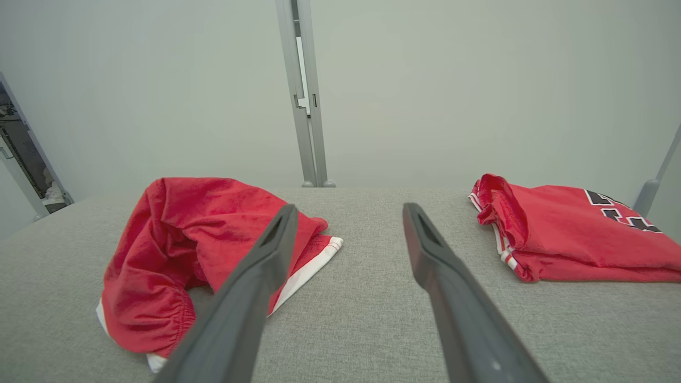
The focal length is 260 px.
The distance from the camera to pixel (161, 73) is 74.3 cm.
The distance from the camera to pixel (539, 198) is 33.2 cm.
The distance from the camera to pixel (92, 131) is 85.3 cm.
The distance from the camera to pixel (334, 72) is 68.6 cm.
